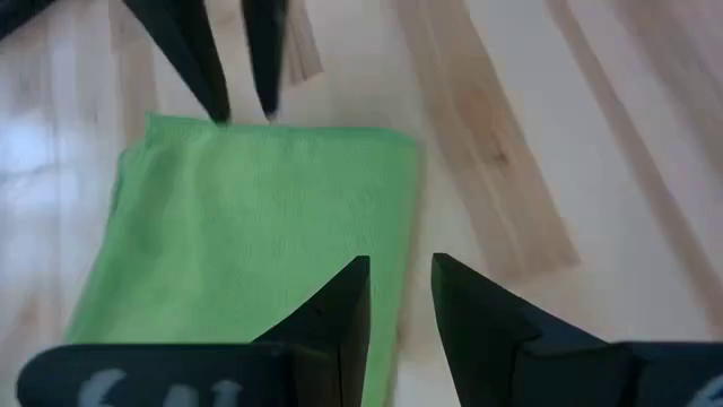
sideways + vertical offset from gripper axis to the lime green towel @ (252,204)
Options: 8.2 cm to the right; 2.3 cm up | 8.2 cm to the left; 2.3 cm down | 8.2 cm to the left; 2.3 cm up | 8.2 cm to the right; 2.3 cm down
8.2 cm to the left; 2.3 cm down
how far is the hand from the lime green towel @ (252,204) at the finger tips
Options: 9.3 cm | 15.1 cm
15.1 cm
